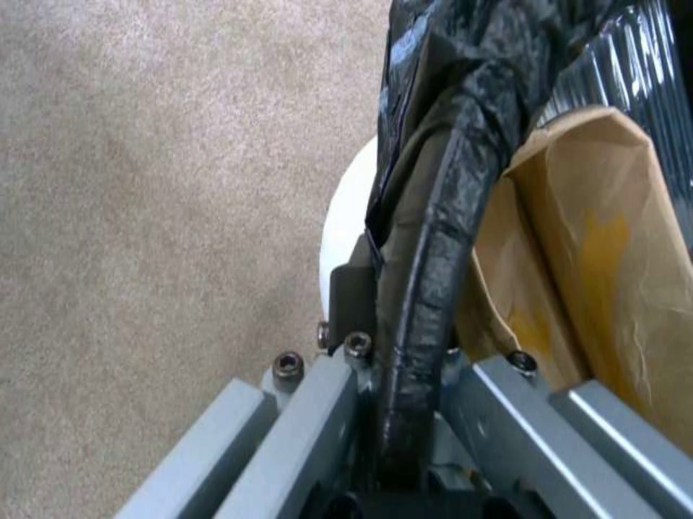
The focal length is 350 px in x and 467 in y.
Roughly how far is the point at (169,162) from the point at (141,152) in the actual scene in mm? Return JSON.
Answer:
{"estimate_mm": 33}
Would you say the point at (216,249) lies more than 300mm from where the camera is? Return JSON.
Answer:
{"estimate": true}
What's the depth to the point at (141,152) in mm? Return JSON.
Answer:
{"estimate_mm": 440}
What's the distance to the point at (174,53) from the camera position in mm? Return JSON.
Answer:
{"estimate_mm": 493}
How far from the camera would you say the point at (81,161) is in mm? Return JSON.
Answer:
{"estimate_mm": 413}
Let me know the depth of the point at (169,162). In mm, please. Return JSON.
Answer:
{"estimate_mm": 450}
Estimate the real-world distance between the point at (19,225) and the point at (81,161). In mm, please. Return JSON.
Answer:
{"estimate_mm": 80}
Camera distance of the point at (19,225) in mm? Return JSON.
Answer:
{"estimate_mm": 375}
